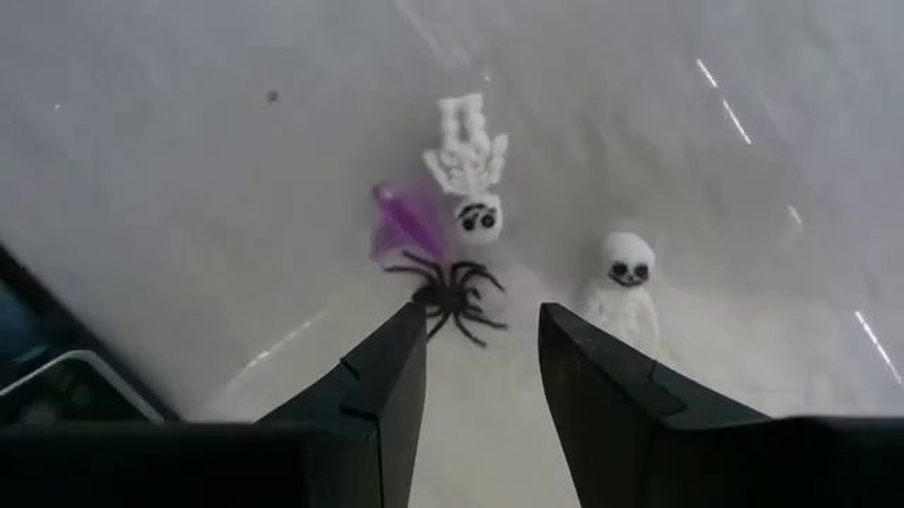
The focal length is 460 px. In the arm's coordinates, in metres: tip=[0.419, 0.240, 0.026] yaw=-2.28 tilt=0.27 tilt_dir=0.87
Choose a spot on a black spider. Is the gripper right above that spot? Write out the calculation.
Black spider: at (451, 294)
Where the gripper would land: (506, 298)
Offset right in the picture ≈ -0.014 m
Offset up in the picture ≈ 0.000 m
Picture right, in the arm's axes = (cos(yaw), sin(yaw)) = (cos(-2.28), sin(-2.28)) = (-0.651, -0.759)
Picture up, in the arm's axes = (-sin(yaw), cos(yaw)) = (0.759, -0.651)
Move = offset right × picture right + offset up × picture up = -0.014 × (-0.651, -0.759) + 0.000 × (0.759, -0.651) = (0.009, 0.011) m
Target = tip + move = (0.419, 0.240) + (0.009, 0.011) = (0.428, 0.251) m
Length of the move = √(0.009² + 0.011²) = 0.014 m
Lined up (within 0.02 m)? 0.014 < 0.02, so yes
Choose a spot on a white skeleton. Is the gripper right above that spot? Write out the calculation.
White skeleton: at (466, 160)
Where the gripper would land: (506, 298)
Offset right in the picture ≈ -0.010 m
Offset up in the picture ≈ 0.038 m
Picture right, in the arm's axes = (cos(yaw), sin(yaw)) = (cos(-2.28), sin(-2.28)) = (-0.651, -0.759)
Picture up, in the arm's axes = (-sin(yaw), cos(yaw)) = (0.759, -0.651)
Move = offset right × picture right + offset up × picture up = -0.010 × (-0.651, -0.759) + 0.038 × (0.759, -0.651) = (0.035, -0.017) m
Target = tip + move = (0.419, 0.240) + (0.035, -0.017) = (0.454, 0.223) m
Length of the move = √(0.035² + (-0.017)²) = 0.039 m
Lined up (within 0.02 m)? 0.039 ≥ 0.02, so no
